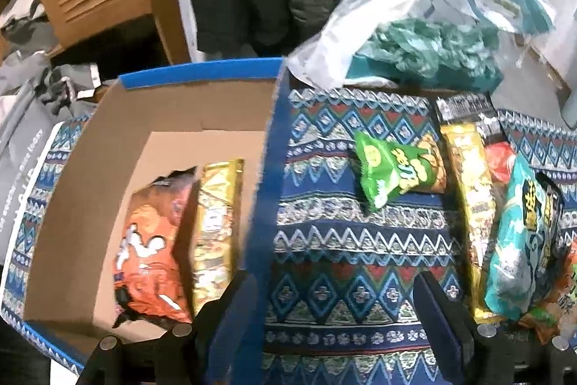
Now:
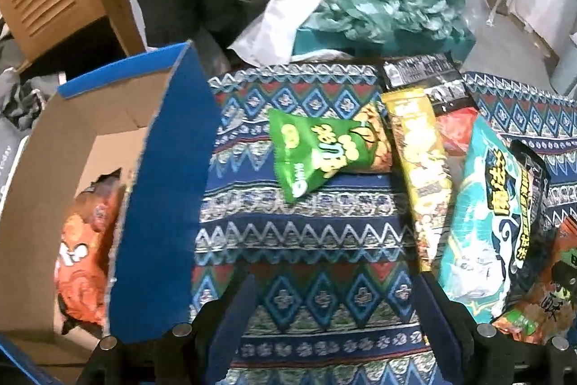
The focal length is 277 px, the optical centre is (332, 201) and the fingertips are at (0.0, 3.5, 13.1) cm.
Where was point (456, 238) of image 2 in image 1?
[501, 246]
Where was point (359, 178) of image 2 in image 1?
[417, 196]
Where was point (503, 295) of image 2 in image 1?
[530, 294]
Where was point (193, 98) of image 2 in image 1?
[281, 110]
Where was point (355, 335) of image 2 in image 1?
[416, 326]
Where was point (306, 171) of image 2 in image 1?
[387, 187]
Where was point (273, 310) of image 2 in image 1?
[352, 303]
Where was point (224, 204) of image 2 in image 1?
[304, 209]
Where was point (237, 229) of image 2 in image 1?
[319, 232]
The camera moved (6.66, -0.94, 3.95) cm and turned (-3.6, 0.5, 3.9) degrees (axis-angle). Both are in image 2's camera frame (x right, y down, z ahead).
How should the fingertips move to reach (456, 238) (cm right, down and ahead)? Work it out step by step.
In image 1: (501, 246)
Lens distortion: too large to triangulate
Depth: about 17.9 cm
Right of the camera: about 8.7 cm
Down from the camera: about 2.6 cm
From the fingertips = (right, down, depth) - fingertips = (8.7, 2.6, 17.9) - (0.0, 3.5, 13.1) = (8.7, -0.9, 4.8) cm
Would closing now pinch that exact spot? no
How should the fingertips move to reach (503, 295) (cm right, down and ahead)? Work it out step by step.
In image 1: (530, 294)
Lens distortion: too large to triangulate
Depth: about 18.6 cm
Right of the camera: about 14.0 cm
Down from the camera: about 7.7 cm
From the fingertips = (right, down, depth) - fingertips = (14.0, 7.7, 18.6) - (0.0, 3.5, 13.1) = (14.0, 4.2, 5.5) cm
Would closing now pinch that exact spot? no
